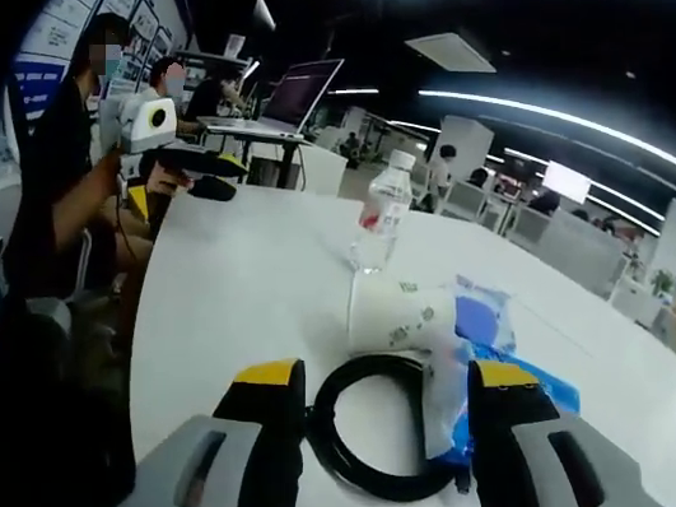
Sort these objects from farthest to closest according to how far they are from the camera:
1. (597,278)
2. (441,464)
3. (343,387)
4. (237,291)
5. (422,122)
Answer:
(422,122) > (597,278) > (237,291) > (343,387) > (441,464)

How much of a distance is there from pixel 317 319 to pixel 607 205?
231.87 inches

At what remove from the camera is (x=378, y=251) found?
1.239ft

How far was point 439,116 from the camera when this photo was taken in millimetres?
4730

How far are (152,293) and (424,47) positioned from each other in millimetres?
4235

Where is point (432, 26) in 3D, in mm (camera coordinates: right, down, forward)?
(1089, -2984, 2425)

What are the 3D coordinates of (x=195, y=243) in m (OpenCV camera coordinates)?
(-0.196, -0.011, 0.332)

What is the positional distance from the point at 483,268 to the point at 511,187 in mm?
3776

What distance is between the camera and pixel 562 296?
1.757 ft

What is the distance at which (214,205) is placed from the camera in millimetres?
470

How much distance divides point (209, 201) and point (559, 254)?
4.929ft

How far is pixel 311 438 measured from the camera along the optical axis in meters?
0.146

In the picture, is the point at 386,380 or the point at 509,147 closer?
the point at 386,380

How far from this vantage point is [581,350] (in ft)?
0.984

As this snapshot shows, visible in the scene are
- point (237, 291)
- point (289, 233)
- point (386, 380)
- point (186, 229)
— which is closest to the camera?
point (386, 380)

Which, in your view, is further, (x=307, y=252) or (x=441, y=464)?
(x=307, y=252)

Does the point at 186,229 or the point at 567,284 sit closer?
the point at 186,229

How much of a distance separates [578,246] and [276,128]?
146.7 cm

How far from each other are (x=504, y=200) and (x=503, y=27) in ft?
7.668

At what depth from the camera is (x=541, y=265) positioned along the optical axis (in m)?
0.771

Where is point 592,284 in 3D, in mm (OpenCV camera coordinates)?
(1199, 168, 852)

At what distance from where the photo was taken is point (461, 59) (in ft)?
9.268

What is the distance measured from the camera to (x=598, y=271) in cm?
84.1
